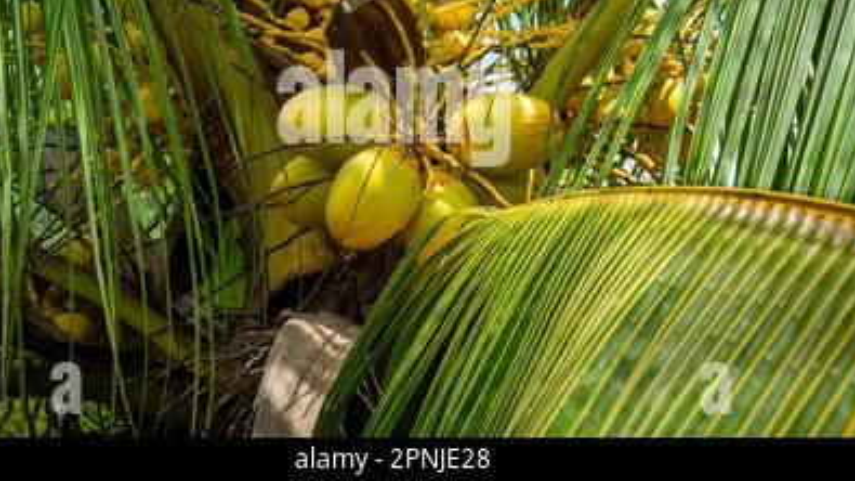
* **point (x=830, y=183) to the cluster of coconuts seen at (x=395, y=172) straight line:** 1.26 m
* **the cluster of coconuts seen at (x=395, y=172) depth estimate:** 4.48 m
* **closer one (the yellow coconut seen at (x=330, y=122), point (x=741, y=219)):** Point (x=741, y=219)
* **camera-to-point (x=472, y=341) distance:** 3.69 m
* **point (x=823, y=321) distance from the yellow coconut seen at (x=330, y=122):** 1.67 m
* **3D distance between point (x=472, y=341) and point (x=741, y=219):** 0.56 m
